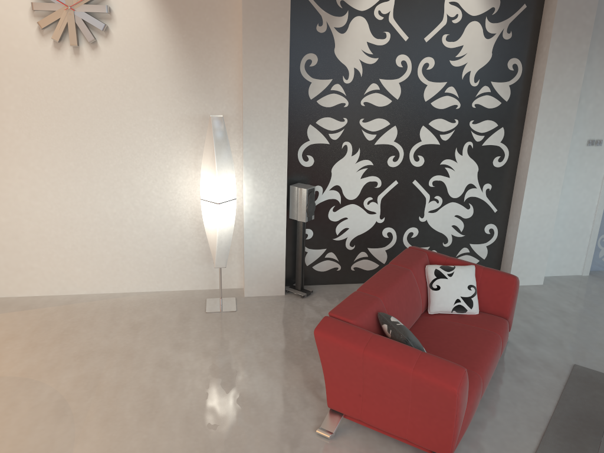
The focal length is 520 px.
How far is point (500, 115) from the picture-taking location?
5.15 metres

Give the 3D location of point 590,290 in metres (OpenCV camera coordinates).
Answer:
(3.05, 0.68, 5.53)

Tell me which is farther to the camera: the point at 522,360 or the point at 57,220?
the point at 57,220

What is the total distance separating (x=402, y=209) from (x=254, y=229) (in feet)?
5.03

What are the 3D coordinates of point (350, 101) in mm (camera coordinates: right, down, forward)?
(449, -1166, 4890)

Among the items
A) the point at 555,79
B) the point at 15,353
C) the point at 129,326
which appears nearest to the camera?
the point at 15,353

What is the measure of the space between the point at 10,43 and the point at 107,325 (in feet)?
8.16

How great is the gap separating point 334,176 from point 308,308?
130 centimetres

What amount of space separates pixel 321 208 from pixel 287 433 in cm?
240

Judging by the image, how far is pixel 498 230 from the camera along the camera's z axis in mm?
5570

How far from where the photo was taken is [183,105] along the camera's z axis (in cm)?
468

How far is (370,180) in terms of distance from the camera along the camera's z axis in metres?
5.17

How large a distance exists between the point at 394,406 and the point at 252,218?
2.36 metres

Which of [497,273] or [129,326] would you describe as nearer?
[497,273]

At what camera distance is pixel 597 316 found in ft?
16.3

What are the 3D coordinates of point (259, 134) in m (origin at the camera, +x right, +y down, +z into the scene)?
(-0.38, -0.82, 4.66)

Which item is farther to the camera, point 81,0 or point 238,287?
point 238,287

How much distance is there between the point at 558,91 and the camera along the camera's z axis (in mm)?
4945

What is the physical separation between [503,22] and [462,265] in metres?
2.35

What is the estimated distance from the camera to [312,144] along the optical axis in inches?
196

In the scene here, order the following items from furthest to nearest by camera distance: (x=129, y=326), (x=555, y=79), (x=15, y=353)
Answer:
(x=555, y=79), (x=129, y=326), (x=15, y=353)

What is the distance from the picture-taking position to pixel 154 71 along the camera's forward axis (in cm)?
455

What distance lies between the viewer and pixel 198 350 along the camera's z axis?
423 cm
